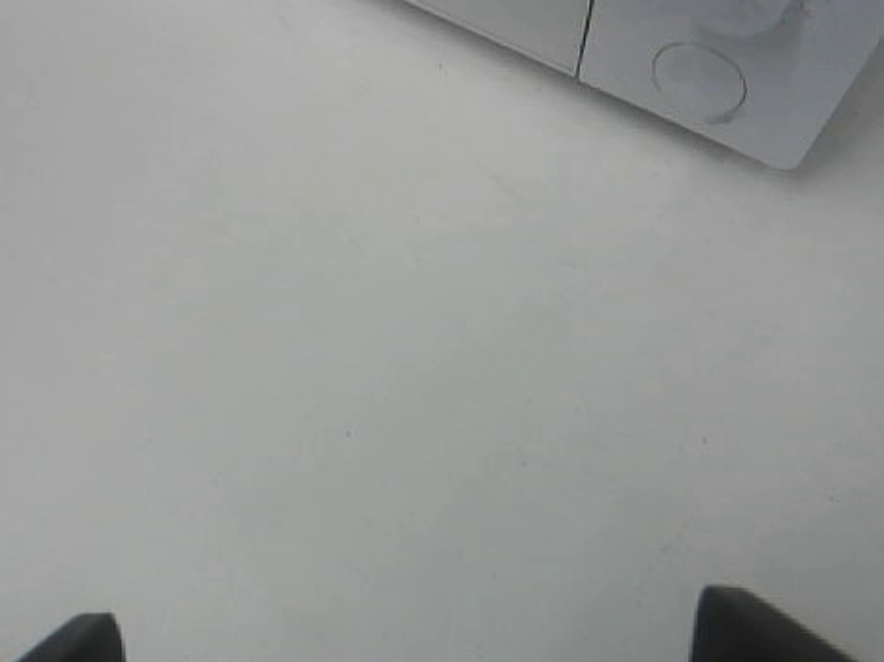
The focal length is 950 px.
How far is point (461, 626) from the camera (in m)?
0.342
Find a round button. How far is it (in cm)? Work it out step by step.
Pixel: (696, 77)
Endpoints: (666, 46), (733, 113)
Size in the image = √((733 − 666)² + (113 − 46)²) = 95 px
Actual size ≈ 3.5 cm
Distance = focal length × actual size / size in the image = 950 × 3.5 / 95 = 35.0 cm
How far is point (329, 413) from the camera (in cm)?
36.6
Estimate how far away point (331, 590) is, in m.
0.349
